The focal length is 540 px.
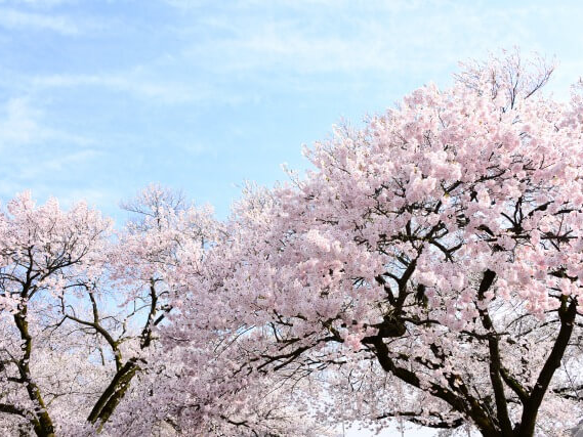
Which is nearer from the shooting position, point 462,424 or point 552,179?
point 552,179

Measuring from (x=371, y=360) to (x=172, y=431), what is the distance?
349 inches

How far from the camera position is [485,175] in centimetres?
843

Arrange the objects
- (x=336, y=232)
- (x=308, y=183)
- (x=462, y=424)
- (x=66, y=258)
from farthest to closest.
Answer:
(x=66, y=258), (x=462, y=424), (x=308, y=183), (x=336, y=232)

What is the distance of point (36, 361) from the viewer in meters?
16.4

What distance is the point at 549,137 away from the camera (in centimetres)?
818

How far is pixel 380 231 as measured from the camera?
779 centimetres

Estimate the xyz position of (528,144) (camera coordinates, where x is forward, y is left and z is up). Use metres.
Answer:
(8.42, -3.68, 1.15)

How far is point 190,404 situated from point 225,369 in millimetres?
1322

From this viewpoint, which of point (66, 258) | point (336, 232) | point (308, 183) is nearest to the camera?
point (336, 232)

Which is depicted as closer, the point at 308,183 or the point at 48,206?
the point at 308,183

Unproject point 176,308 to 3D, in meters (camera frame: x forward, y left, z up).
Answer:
(10.82, 2.32, -1.82)

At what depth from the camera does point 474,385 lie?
12.4 metres

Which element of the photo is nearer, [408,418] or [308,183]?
[308,183]

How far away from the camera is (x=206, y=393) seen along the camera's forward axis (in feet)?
32.0

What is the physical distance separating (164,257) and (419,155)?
10.3 m

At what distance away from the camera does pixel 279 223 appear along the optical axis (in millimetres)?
9435

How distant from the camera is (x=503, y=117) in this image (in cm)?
864

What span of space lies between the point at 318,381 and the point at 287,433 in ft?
6.84

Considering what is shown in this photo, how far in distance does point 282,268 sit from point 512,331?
7.76 meters

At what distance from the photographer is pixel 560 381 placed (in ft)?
45.8

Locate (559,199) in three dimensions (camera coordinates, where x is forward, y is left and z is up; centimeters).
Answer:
(772, -382, 28)

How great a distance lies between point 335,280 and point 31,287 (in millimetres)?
9337
